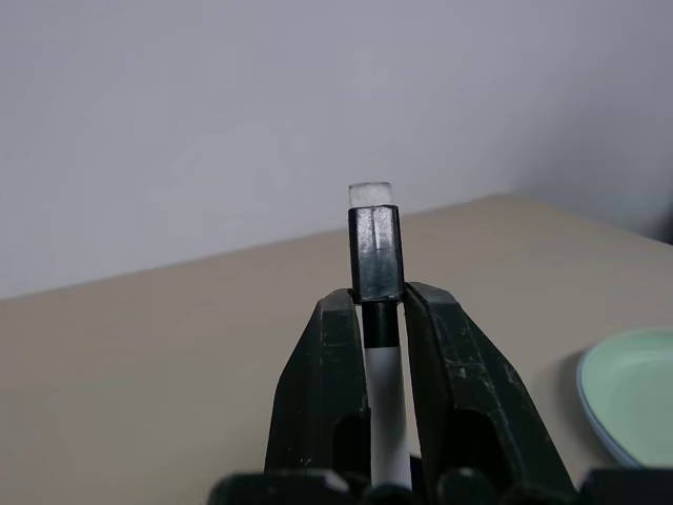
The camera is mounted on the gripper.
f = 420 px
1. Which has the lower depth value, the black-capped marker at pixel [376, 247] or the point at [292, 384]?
The point at [292, 384]
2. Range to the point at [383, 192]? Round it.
Roughly 0.11 m
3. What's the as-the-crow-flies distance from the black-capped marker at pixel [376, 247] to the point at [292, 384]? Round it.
Roughly 0.05 m
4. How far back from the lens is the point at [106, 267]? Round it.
Roughly 0.52 m
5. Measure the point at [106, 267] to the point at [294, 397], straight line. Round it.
Roughly 0.53 m
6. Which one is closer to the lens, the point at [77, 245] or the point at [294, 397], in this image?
The point at [294, 397]
